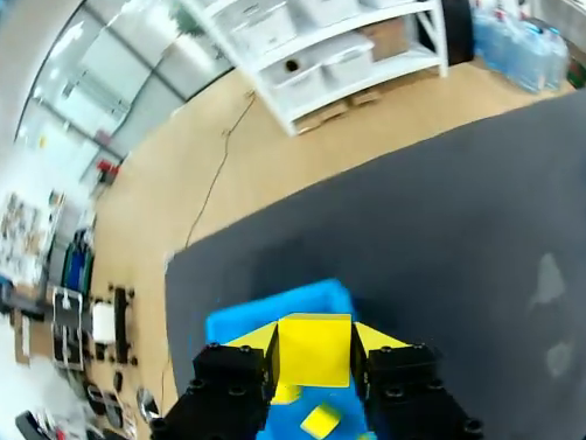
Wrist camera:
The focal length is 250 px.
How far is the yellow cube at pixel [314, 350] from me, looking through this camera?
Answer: About 0.105 metres
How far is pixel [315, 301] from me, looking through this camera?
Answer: About 0.234 metres
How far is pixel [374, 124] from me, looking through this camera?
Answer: About 1.278 metres
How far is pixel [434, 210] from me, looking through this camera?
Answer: About 0.268 metres
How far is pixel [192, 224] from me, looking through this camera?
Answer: About 1.627 metres
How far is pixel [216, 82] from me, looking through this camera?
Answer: About 2.546 metres
